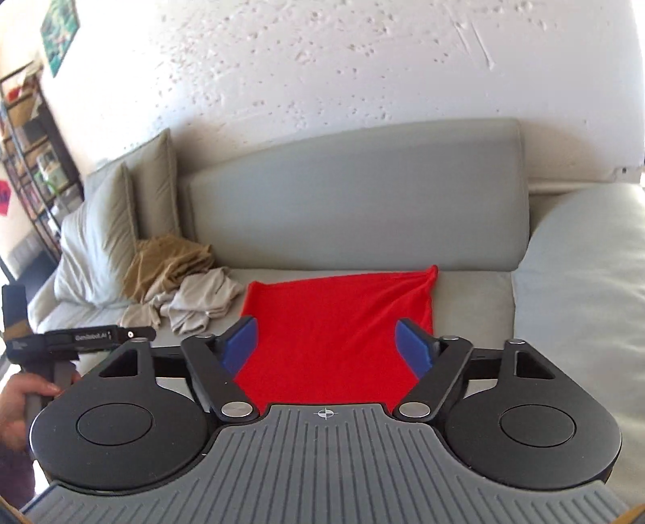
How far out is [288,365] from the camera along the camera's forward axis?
471mm

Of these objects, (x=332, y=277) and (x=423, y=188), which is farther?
(x=332, y=277)

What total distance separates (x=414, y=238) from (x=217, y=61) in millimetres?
659

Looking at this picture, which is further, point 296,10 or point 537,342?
point 296,10

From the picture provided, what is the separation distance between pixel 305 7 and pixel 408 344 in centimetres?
67.3

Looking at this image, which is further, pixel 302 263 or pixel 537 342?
pixel 302 263

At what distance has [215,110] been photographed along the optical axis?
0.737 m

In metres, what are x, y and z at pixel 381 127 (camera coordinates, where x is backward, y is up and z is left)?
(-0.574, 0.261, -0.104)

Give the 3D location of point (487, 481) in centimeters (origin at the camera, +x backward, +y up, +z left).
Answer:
(-3.5, -3.8, -2.7)

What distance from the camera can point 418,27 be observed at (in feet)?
1.429

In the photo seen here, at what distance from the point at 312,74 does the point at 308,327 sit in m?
0.534

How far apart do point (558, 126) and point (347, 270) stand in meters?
0.552

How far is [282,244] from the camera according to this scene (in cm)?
70.7

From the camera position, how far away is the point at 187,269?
72.6 centimetres

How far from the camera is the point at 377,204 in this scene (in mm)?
568

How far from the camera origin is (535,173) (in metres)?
0.524

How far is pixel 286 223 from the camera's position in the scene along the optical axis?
684 millimetres
